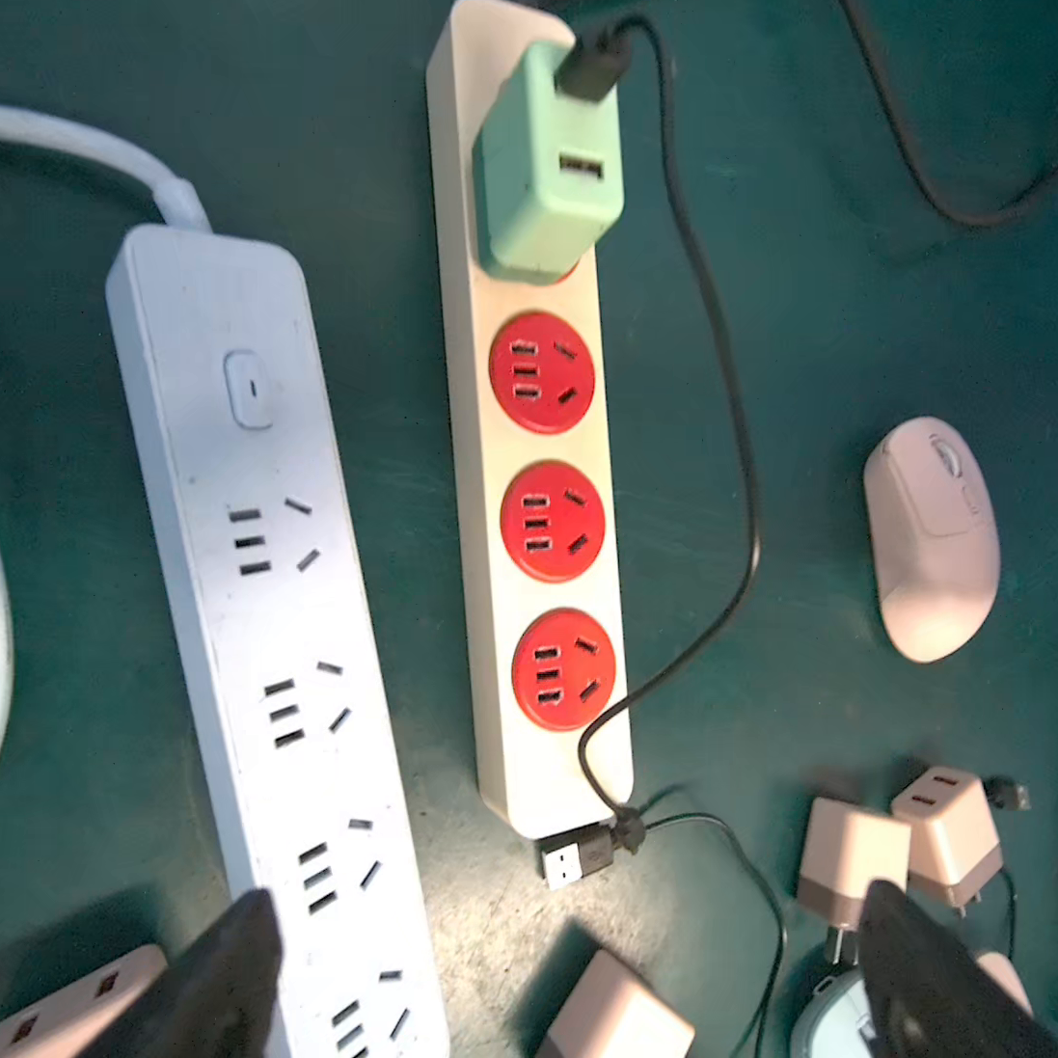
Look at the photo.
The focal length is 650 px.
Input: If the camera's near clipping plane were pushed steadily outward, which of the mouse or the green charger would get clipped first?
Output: the green charger
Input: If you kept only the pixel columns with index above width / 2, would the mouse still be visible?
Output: yes
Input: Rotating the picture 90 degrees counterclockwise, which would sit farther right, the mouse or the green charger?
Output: the mouse
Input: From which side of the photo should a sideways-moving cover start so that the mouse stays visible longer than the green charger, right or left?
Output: left
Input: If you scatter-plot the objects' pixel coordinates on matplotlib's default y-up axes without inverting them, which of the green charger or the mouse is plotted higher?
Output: the mouse
